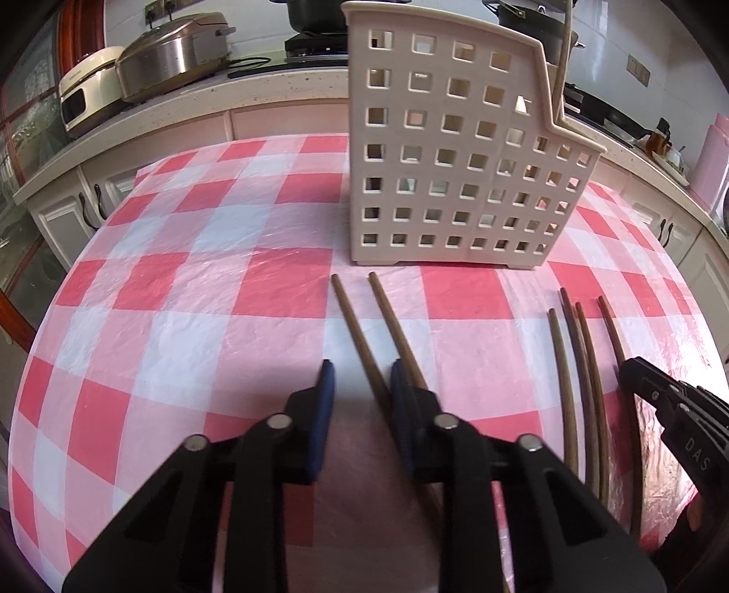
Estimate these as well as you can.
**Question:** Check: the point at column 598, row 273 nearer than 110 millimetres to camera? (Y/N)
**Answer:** N.

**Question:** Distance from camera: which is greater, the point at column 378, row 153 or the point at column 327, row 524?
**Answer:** The point at column 378, row 153 is the farther one.

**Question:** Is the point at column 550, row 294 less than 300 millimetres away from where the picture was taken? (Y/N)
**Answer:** Y.

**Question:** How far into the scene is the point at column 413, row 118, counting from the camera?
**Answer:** 106 millimetres, roughly.

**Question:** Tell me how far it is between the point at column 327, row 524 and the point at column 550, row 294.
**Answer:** 194 millimetres

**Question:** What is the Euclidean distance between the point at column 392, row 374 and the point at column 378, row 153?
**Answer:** About 103 millimetres, straight-line.

